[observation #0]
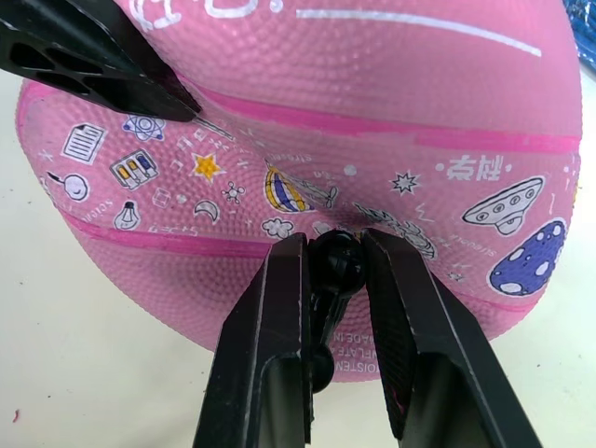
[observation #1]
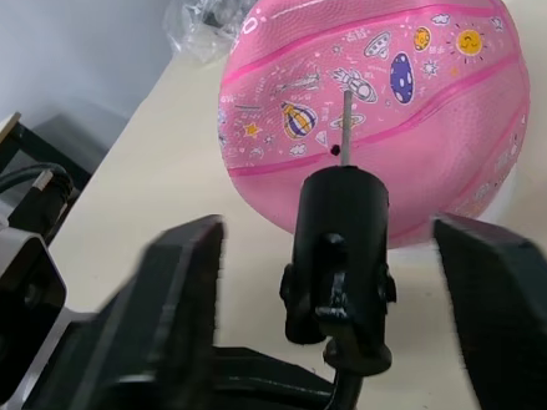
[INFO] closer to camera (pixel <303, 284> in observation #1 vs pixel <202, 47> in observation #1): Pixel <303, 284> in observation #1
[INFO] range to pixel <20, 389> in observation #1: 6.1 inches
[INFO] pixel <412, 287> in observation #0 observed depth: 2.9 inches
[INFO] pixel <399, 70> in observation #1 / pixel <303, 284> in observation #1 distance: 6.6 inches
